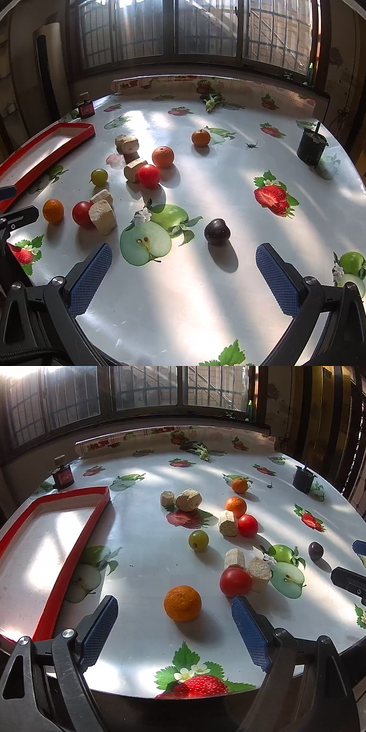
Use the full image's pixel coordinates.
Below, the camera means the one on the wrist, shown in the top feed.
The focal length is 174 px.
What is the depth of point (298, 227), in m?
0.192
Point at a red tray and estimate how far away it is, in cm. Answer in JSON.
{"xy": [38, 166], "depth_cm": 25.2}
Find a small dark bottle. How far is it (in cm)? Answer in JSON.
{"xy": [86, 107], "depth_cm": 48.0}
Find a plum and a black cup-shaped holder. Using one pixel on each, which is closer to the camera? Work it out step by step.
Plum: pixel (217, 231), depth ~ 17.2 cm
Black cup-shaped holder: pixel (310, 147), depth ~ 27.5 cm
Compare the depths: 17.2 < 27.5
Answer: plum
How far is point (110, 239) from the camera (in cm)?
18.8
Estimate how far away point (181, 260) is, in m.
0.173
